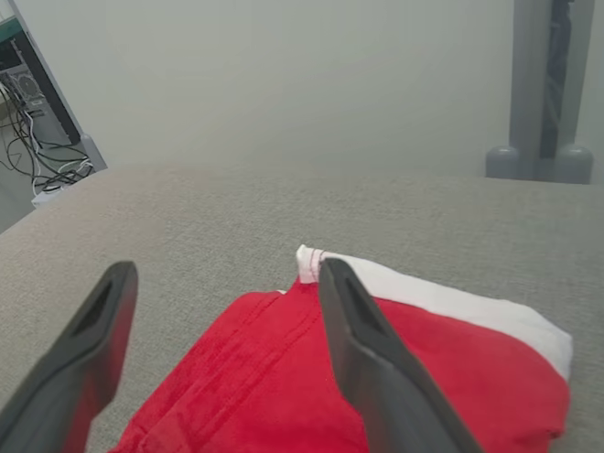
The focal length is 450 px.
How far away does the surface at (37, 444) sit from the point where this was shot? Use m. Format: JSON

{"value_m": 0.056}

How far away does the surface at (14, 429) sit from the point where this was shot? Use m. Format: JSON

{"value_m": 0.056}

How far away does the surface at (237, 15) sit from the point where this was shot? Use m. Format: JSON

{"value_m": 0.685}

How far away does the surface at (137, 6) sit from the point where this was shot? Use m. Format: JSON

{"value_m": 0.764}

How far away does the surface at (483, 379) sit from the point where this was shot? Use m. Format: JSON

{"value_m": 0.181}

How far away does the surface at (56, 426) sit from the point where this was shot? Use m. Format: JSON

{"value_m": 0.059}

